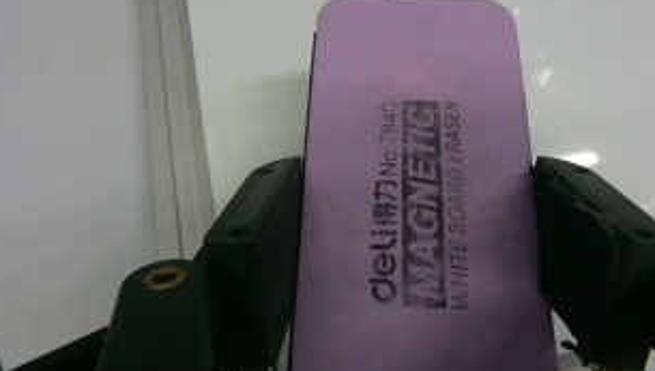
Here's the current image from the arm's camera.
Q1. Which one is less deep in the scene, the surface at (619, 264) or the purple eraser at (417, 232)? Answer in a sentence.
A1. Of the surface at (619, 264) and the purple eraser at (417, 232), nearest the camera position is the surface at (619, 264).

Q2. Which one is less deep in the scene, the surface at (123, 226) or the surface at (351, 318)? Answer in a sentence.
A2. Of the surface at (123, 226) and the surface at (351, 318), nearest the camera position is the surface at (351, 318).

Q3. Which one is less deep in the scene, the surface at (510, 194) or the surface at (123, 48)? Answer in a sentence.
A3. Of the surface at (510, 194) and the surface at (123, 48), nearest the camera position is the surface at (510, 194).

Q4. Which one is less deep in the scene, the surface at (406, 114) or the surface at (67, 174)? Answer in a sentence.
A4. Of the surface at (406, 114) and the surface at (67, 174), nearest the camera position is the surface at (406, 114).

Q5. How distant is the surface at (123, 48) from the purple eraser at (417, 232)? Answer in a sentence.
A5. The vector from the purple eraser at (417, 232) to the surface at (123, 48) has a length of 152 mm.

